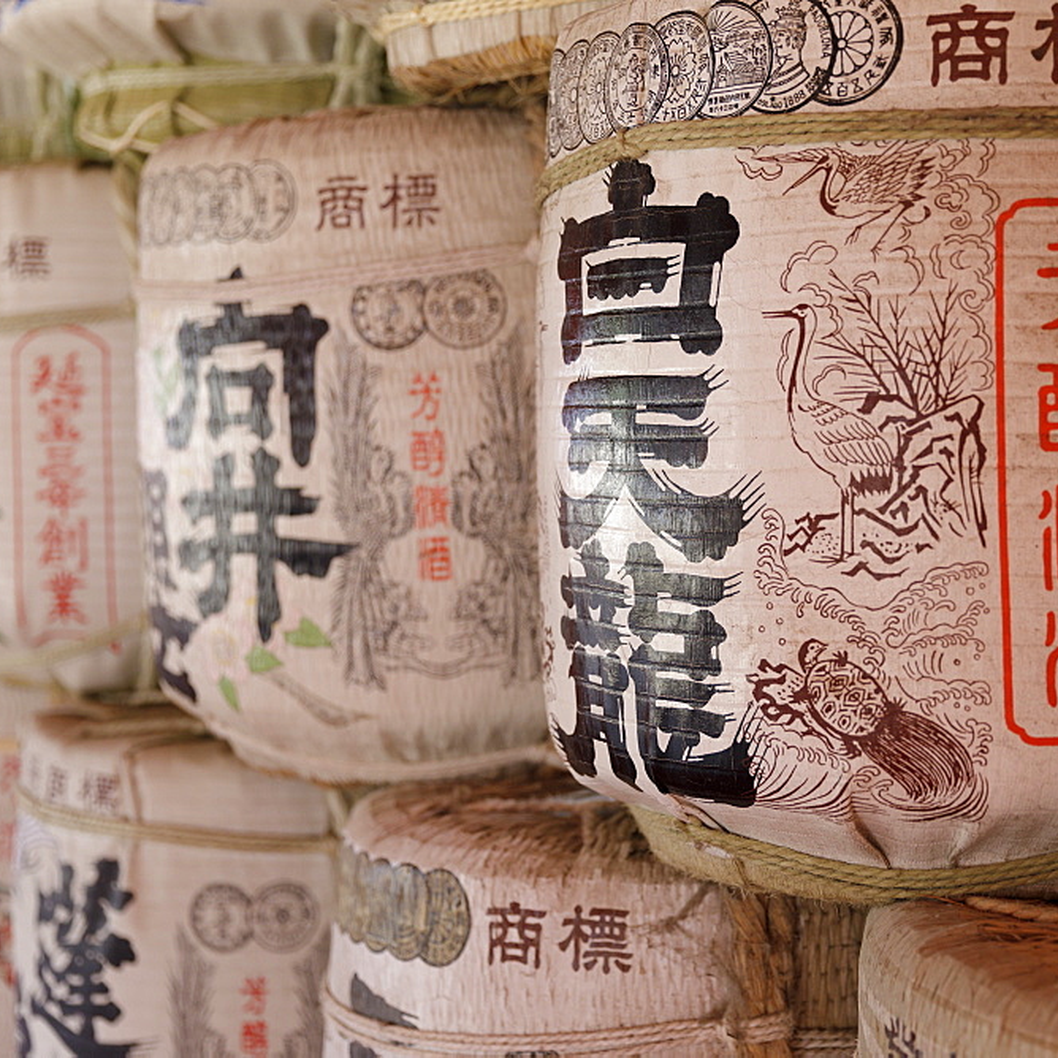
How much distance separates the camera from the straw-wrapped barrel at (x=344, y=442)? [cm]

Approximately 193 cm.

